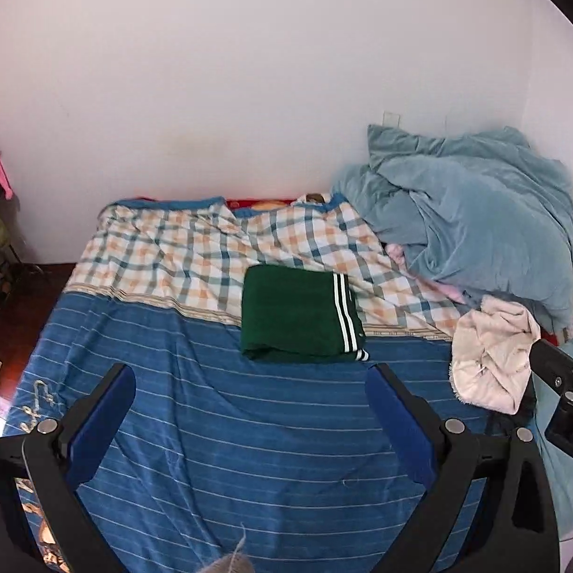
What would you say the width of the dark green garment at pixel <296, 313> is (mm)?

The real width of the dark green garment at pixel <296, 313> is roughly 308 mm.

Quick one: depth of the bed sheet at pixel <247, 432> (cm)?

Measured from the camera, the bed sheet at pixel <247, 432> is 57.8 cm away.

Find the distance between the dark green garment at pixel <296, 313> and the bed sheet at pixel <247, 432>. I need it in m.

The Euclidean distance from the dark green garment at pixel <296, 313> to the bed sheet at pixel <247, 432> measures 0.319 m.

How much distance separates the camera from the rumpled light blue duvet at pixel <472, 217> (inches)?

The camera is separated from the rumpled light blue duvet at pixel <472, 217> by 22.9 in.

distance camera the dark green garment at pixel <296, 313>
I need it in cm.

Looking through the camera, the dark green garment at pixel <296, 313> is about 72.1 cm away.

